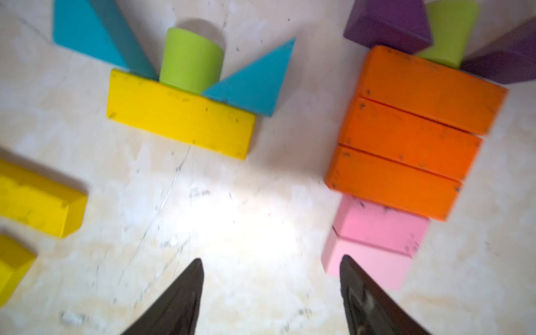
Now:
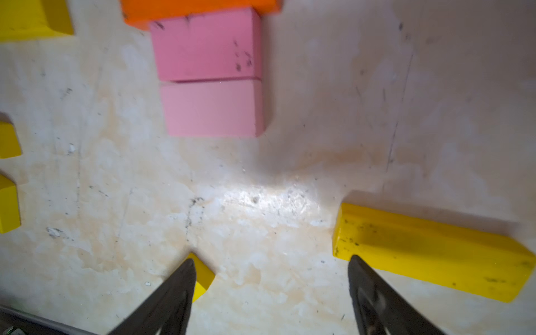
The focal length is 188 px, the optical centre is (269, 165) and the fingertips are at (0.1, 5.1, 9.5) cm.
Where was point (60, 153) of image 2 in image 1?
[149, 242]
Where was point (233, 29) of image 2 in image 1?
[414, 227]
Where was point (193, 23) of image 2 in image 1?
[388, 213]
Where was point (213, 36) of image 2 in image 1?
[399, 226]
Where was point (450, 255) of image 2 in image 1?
out of view
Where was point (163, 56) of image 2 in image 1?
[352, 222]
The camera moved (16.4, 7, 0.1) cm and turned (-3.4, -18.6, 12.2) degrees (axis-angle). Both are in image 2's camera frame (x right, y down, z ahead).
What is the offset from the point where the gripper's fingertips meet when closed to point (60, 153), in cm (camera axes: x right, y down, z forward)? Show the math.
Match in image 1: (149, 242)
Lens distortion: small
With the camera's turn undone = (149, 242) rotated by (3.4, 18.6, -12.2) degrees = (238, 235)
Shift in x = 238 - 60 = 178 px
Pixels from centre = 238 - 269 = -31 px
Depth = (focal length * move right - pixels from centre * move ahead) / shift = (188 * 16.4 - (-31) * 0.1) / 178 = (3083.2 - (-3.1)) / 178 = 3086.3 / 178 = 17.3 cm
Right of the camera = (x - centre x) * depth / focal length = (60 - 269) * 17.3 / 188 = -19.2 cm
Down from the camera = (y - centre y) * depth / focal length = (153 - 165) * 17.3 / 188 = -1.1 cm
From the fingertips = (right, down, depth) - fingertips = (-19.2, -1.1, 17.3) - (0.1, 5.1, 9.5) = (-19.3, -6.2, 7.8) cm
Is that point where the fingertips would close? no
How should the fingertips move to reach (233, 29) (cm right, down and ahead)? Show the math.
Match in image 1: (414, 227)
Lens distortion: small
With the camera's turn undone = (414, 227) rotated by (3.4, 18.6, -12.2) degrees = (561, 186)
Shift in x = 561 - 233 = 328 px
Pixels from centre = 561 - 269 = 292 px
Depth = (focal length * move right - pixels from centre * move ahead) / shift = (188 * 16.4 - 292 * 0.1) / 328 = (3083.2 - 29.2) / 328 = 3054 / 328 = 9.3 cm
Right of the camera ~ -1.8 cm
Down from the camera ~ -6.3 cm
From the fingertips = (right, down, depth) - fingertips = (-1.8, -6.3, 9.3) - (0.1, 5.1, 9.5) = (-1.9, -11.4, -0.2) cm
Is that point where the fingertips would close? no
